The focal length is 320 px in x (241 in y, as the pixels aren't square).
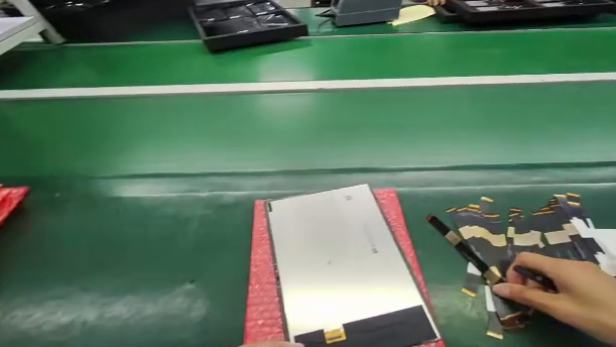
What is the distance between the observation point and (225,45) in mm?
829

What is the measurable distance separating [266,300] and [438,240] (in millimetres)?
215

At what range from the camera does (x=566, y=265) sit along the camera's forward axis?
28.1 centimetres

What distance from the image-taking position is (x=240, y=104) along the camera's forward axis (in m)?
0.818

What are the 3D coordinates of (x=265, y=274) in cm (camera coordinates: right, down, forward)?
(-4.5, 14.9, 38.4)

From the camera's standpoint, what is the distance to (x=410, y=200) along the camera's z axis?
0.428 metres

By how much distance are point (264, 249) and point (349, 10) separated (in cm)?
88.9

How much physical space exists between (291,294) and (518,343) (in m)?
0.232

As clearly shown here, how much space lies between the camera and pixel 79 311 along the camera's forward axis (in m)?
0.404

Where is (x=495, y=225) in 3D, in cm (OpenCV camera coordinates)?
(24.3, 8.8, 39.3)

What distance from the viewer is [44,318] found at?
0.408m

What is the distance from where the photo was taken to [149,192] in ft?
1.663

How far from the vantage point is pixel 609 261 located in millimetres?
345

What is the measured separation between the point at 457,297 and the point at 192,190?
1.288 feet

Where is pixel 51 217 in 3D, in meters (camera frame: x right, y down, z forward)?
(-0.365, 0.080, 0.510)

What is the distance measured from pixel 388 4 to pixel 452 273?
93.5 centimetres

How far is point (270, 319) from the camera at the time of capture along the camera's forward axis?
35.3 centimetres
